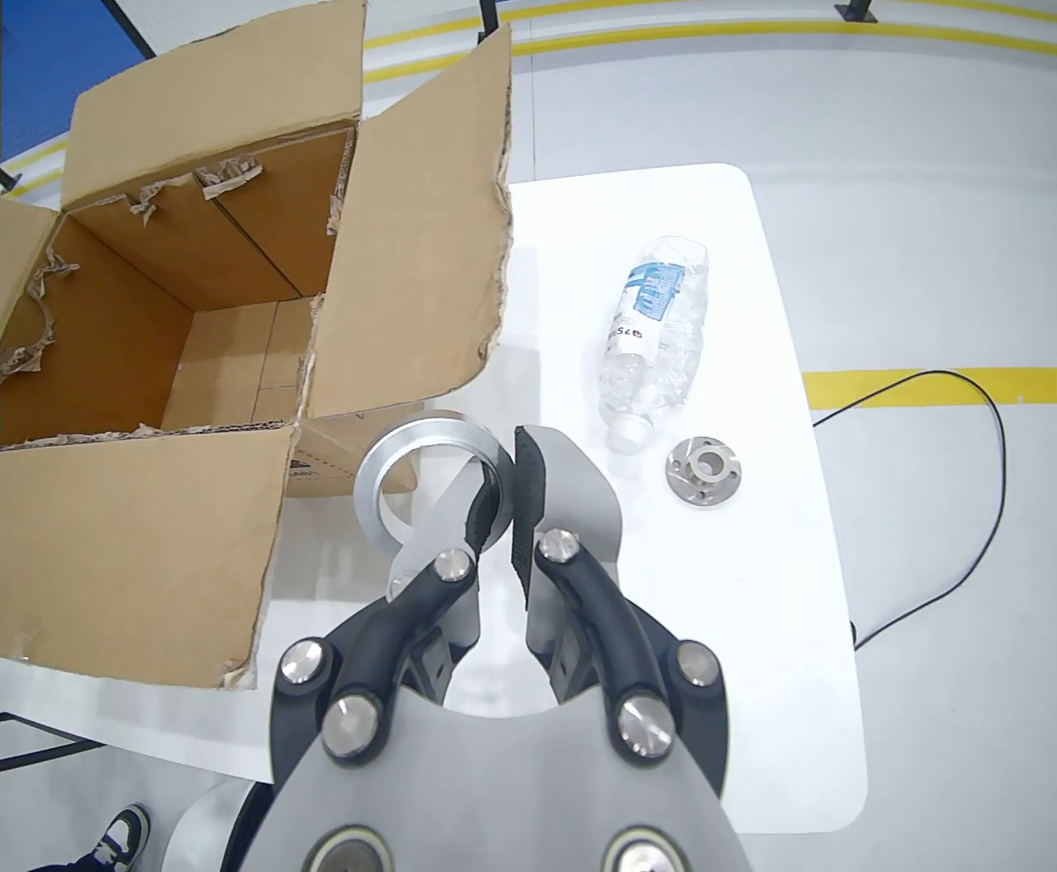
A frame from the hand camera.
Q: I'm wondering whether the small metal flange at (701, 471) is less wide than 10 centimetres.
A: yes
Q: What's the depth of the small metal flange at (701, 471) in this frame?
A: 30.9 centimetres
